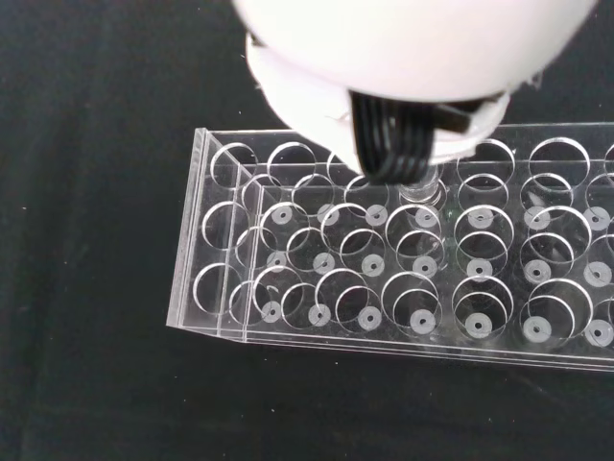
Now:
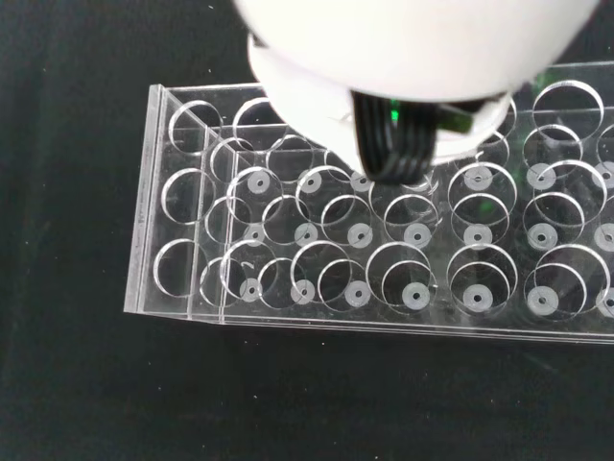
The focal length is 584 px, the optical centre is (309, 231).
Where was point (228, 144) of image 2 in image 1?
[257, 180]
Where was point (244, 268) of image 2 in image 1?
[269, 291]
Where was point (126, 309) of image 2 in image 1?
[168, 323]
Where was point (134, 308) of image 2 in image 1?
[175, 323]
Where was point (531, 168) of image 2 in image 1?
[527, 211]
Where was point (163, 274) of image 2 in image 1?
[200, 293]
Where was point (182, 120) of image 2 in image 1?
[221, 158]
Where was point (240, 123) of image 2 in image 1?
[273, 162]
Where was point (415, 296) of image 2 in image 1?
[422, 321]
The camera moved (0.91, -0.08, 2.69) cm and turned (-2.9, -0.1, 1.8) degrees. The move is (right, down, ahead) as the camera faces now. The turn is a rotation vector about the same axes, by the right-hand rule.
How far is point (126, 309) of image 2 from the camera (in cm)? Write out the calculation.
In image 1: (168, 323)
Lens distortion: small
Without the rotation = (168, 323) rotated by (2.9, 0.1, -1.8) degrees = (173, 297)
Parallax in x = 173 - 126 = 47 px
Pixels from centre = 173 - 309 = -136 px
Depth = (focal length × move right - pixels from centre × move ahead) / parallax = (584 × 0.91 - (-136) × 2.69) / 47 = (531.44 - (-365.84)) / 47 = 897.28 / 47 = 19.1 cm
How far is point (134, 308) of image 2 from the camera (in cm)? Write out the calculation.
In image 1: (175, 323)
Lens distortion: small
Without the rotation = (175, 323) rotated by (2.9, 0.1, -1.8) degrees = (179, 297)
Parallax in x = 179 - 134 = 45 px
Pixels from centre = 179 - 309 = -130 px
Depth = (focal length × move right - pixels from centre × move ahead) / parallax = (584 × 0.91 - (-130) × 2.69) / 45 = (531.44 - (-349.7)) / 45 = 881.14 / 45 = 19.6 cm
